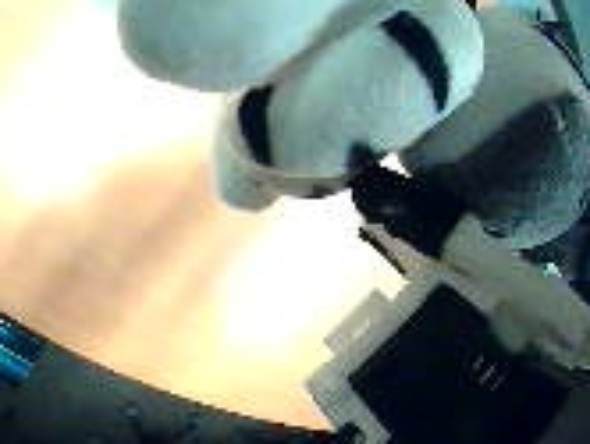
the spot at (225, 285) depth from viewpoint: 362 mm
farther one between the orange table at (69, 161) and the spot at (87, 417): the spot at (87, 417)
